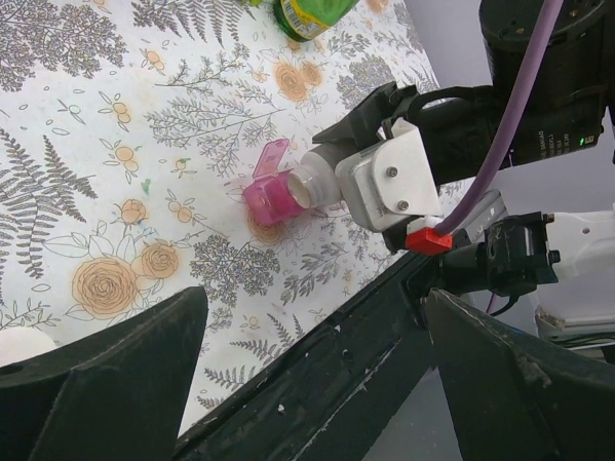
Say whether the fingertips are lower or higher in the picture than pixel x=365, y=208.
Lower

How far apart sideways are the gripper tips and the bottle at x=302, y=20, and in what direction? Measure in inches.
Left by 0.8 in

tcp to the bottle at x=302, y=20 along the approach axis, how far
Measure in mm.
379 mm

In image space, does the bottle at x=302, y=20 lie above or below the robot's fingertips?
Above

